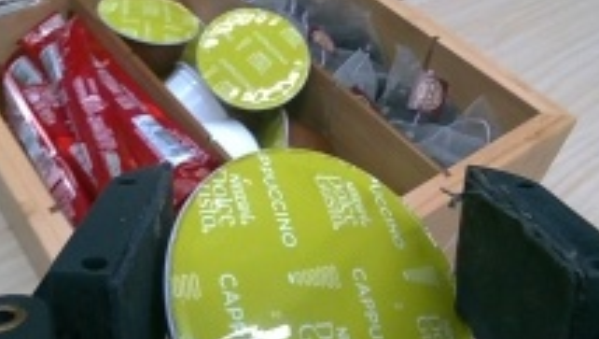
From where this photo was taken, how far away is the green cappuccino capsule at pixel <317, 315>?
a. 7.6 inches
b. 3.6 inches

b.

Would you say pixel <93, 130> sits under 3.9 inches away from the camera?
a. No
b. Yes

a.

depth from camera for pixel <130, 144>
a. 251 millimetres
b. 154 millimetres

a.

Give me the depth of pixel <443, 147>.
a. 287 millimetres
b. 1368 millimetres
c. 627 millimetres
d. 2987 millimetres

a.

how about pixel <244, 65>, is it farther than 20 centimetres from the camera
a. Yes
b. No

a.

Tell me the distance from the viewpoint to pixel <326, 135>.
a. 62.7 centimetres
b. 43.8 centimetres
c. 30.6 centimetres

c.

